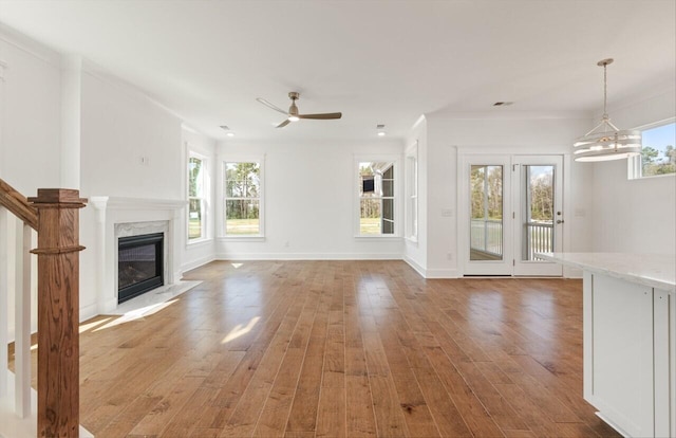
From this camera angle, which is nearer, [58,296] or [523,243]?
[58,296]

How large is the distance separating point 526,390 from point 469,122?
4500mm

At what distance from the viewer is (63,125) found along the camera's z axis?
3.32 metres

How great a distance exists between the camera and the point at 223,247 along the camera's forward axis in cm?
739

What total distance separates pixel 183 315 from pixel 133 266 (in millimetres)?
1488

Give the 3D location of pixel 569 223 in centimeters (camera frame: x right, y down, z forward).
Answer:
(399, 8, 542)

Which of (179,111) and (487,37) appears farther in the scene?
(179,111)

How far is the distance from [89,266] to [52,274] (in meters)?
2.94

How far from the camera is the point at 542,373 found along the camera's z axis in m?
2.26

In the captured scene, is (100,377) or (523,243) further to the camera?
(523,243)

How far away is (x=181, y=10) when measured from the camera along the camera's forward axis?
2.54 metres

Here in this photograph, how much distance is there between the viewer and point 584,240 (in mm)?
5430

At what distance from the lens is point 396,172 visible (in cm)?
737

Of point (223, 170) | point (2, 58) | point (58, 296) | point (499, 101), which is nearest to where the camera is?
point (58, 296)

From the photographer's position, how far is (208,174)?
702 centimetres

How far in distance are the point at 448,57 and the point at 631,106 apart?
3504 millimetres

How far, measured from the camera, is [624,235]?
480cm

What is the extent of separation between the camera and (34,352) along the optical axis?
99.2 inches

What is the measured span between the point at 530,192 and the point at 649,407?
4728 millimetres

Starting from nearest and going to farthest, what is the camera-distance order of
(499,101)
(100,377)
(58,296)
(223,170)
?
(58,296)
(100,377)
(499,101)
(223,170)

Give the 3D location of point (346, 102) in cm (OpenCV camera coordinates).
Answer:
(13, -175, 473)

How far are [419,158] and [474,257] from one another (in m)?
2.05

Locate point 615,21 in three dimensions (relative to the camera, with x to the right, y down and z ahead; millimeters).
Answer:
(2422, -1721, 2750)
